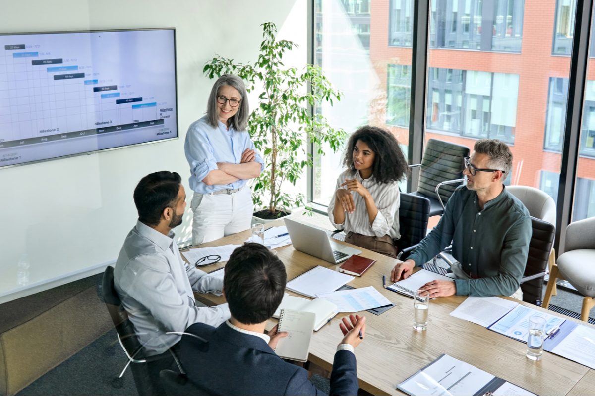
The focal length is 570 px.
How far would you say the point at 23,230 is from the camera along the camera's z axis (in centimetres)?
332

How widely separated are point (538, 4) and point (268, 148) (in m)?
2.44

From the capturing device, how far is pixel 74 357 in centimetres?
285

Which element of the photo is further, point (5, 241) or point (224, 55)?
point (224, 55)

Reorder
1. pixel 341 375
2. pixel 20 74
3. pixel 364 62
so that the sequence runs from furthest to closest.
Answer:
pixel 364 62 > pixel 20 74 > pixel 341 375

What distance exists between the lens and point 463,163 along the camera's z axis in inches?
181

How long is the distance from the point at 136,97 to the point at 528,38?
9.77 feet

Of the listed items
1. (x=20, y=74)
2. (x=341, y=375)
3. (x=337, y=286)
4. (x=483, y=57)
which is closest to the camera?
(x=341, y=375)

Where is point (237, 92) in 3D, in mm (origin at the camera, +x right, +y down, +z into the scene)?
(-389, -680, 3668)

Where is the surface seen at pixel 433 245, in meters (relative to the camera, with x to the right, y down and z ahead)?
(0.74, 0.26, 3.10)

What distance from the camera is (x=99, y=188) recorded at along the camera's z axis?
3.96 metres

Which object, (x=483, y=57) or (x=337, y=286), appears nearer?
(x=337, y=286)

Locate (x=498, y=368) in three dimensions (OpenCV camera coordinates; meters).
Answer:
(0.71, 0.60, 2.00)

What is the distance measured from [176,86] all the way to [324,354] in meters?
3.04

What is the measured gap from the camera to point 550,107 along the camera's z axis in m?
4.29

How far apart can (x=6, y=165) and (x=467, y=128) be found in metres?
3.53

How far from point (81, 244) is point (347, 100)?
121 inches

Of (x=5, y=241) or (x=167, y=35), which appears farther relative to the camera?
(x=167, y=35)

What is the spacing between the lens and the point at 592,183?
4.18 m

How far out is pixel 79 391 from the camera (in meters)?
2.80

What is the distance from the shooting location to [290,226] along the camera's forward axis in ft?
9.87

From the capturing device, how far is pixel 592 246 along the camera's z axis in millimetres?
3834

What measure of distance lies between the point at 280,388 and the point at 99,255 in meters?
2.61
